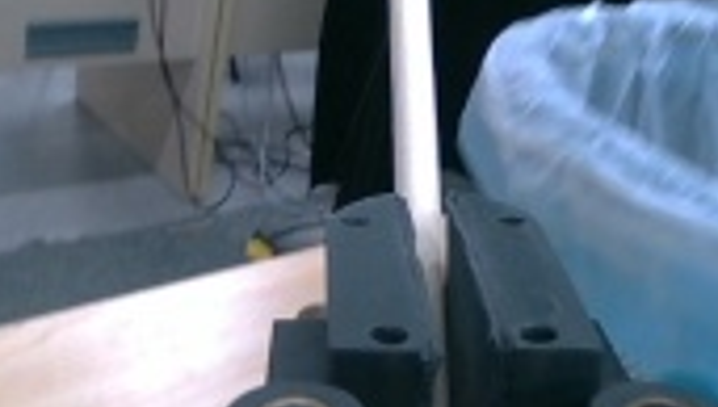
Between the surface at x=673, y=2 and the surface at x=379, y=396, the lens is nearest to the surface at x=379, y=396.
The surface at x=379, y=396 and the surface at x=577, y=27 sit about 27.5 cm from each other.
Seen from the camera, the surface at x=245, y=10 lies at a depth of 181.6 cm.
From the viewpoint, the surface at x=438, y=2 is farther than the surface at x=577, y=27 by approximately 127.6 cm.
